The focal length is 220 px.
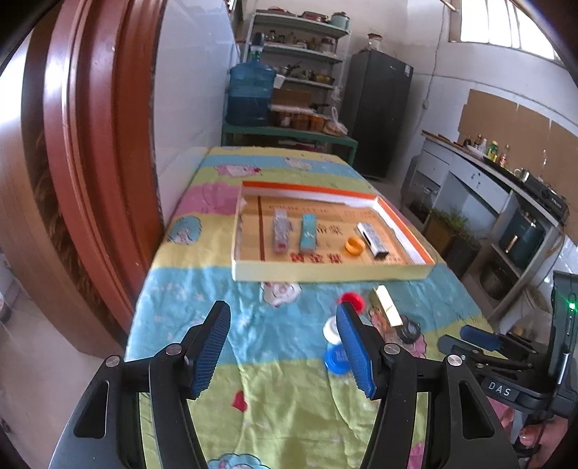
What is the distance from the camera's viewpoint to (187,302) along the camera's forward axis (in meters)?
0.222

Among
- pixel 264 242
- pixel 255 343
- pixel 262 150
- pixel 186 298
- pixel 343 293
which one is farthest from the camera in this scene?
pixel 262 150

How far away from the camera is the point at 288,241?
0.991 feet

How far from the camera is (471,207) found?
1.208m

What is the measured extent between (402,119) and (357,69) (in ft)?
2.591

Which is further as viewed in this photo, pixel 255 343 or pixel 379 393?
pixel 255 343

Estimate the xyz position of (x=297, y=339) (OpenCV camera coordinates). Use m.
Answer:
(0.012, 0.092, 0.209)

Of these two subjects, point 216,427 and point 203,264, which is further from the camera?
point 203,264

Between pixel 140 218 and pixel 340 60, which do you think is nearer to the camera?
pixel 140 218

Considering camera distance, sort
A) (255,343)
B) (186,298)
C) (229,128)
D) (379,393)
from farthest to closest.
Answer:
(229,128) → (186,298) → (255,343) → (379,393)

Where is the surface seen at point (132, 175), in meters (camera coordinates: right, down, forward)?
(-0.189, -0.089, 0.218)

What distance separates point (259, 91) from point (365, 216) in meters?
1.032

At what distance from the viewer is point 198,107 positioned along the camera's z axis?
47.2cm

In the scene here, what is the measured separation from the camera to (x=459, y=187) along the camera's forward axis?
1191 millimetres

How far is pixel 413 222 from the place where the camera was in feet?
5.020

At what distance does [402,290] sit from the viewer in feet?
0.929

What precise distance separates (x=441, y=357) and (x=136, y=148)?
45.5 cm

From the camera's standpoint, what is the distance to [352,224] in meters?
0.391

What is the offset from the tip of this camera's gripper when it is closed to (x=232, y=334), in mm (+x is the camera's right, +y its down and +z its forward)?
(-51, 51, 72)

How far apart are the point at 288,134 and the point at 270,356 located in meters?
1.207

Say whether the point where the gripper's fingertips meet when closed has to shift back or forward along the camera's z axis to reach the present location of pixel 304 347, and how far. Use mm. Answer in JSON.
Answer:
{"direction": "forward", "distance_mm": 72}

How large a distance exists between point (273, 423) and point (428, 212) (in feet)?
5.637

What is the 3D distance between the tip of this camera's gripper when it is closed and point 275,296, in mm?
119

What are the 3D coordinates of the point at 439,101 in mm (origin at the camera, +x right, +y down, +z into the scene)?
(1553, -1460, 1474)

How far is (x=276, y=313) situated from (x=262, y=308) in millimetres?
15

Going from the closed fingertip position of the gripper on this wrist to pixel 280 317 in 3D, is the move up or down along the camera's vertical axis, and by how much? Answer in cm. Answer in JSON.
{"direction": "down", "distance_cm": 3.9}

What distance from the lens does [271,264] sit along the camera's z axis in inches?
9.61
